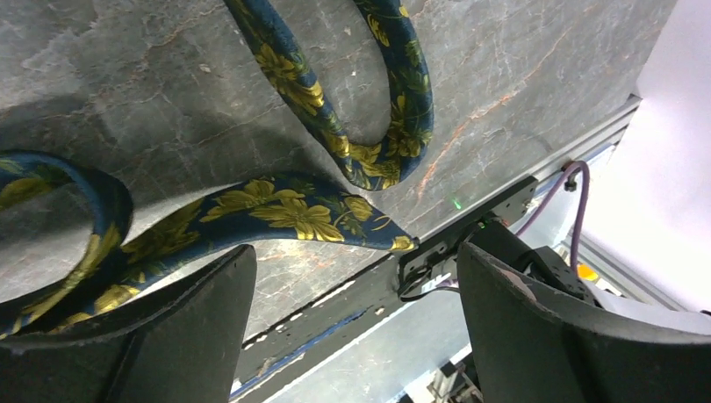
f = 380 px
the frame rail @ (473,226) depth from viewpoint: 405 millimeters
the surface at (348,23) depth value: 190 millimeters
the frame rail @ (473,226) / the surface at (285,307) distance: 214 millimeters
viewer distance to the surface at (285,307): 318 millimeters
camera range to the surface at (535,255): 359 millimeters
